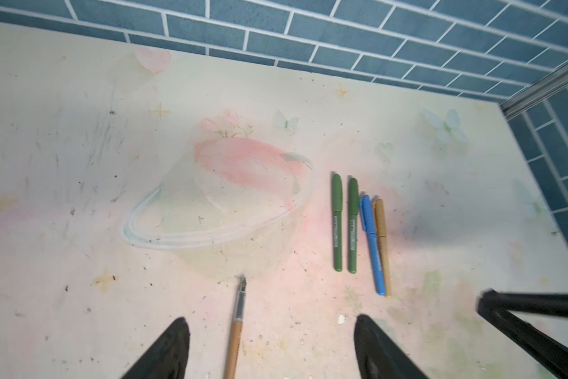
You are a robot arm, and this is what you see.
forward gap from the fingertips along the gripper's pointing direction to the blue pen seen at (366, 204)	9.9 inches
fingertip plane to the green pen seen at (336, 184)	10.4 inches
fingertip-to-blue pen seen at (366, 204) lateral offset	6.1 inches right
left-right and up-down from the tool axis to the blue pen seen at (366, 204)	6.1 inches right / 3.5 inches down
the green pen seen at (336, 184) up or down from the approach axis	down
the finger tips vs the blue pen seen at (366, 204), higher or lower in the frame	lower
